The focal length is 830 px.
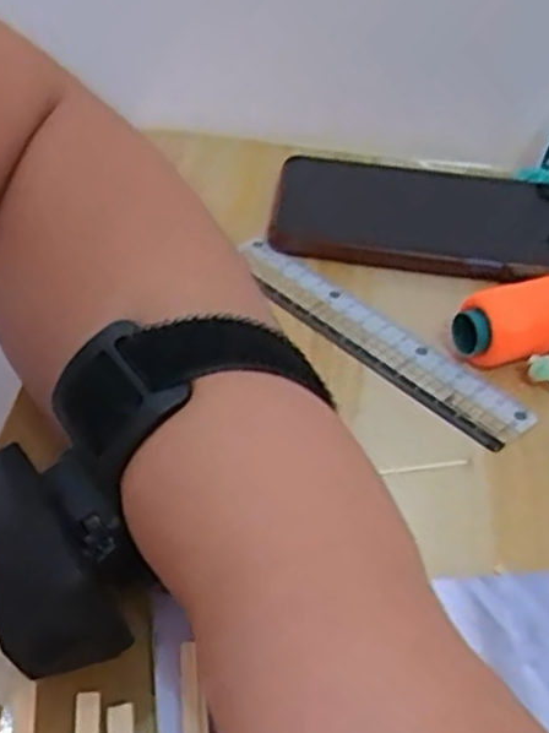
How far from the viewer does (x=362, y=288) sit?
39.4 centimetres

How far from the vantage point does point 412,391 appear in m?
0.34

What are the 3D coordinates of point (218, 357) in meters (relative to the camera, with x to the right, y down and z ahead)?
(-0.014, -0.002, 0.209)

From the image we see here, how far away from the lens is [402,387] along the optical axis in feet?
1.13

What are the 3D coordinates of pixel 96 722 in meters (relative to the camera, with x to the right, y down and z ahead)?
(-0.048, 0.095, 0.209)

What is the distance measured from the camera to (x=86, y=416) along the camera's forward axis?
0.21m

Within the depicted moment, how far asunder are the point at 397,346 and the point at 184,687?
7.53 inches

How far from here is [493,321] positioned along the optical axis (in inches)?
13.42

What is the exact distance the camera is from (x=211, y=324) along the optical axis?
0.21 metres

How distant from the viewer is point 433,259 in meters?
0.40

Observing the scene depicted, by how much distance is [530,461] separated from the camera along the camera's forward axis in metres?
0.32

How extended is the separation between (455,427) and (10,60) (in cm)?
20.2

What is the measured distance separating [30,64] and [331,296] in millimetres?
161

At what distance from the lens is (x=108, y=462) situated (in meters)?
0.21

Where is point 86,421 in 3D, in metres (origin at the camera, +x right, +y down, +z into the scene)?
(-0.048, 0.014, 0.211)
